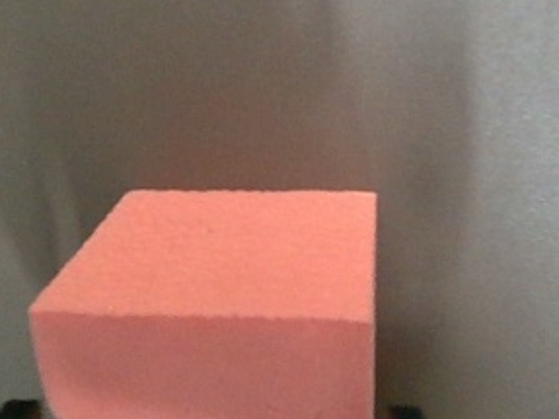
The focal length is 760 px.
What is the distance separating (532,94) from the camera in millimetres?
160

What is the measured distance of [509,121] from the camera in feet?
0.53

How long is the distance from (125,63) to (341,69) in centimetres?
4.9

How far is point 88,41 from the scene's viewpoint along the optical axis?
16.7cm

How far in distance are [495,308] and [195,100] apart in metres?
0.09

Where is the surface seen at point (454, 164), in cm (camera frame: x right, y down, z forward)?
(3.9, -1.0, 16.8)

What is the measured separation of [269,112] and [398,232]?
4.1 cm

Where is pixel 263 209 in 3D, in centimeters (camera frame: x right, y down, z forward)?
(-0.3, 0.0, 16.5)

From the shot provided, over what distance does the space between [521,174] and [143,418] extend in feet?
0.31

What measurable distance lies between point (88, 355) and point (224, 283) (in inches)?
1.01

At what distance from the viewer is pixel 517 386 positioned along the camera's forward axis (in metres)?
0.19

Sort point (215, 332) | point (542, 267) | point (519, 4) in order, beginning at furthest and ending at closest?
point (542, 267)
point (519, 4)
point (215, 332)

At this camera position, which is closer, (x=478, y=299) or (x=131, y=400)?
(x=131, y=400)

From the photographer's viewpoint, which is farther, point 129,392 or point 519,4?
point 519,4

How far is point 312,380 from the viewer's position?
123mm

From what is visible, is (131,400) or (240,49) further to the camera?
(240,49)

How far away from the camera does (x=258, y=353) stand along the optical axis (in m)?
0.12

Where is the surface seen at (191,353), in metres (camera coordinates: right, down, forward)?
(-0.014, 0.023, 0.123)

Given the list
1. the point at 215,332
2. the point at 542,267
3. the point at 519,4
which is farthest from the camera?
the point at 542,267

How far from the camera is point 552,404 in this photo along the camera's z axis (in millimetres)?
188

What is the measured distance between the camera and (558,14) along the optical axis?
0.15 metres

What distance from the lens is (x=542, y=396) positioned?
0.19 meters

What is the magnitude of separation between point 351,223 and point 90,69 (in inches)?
2.70
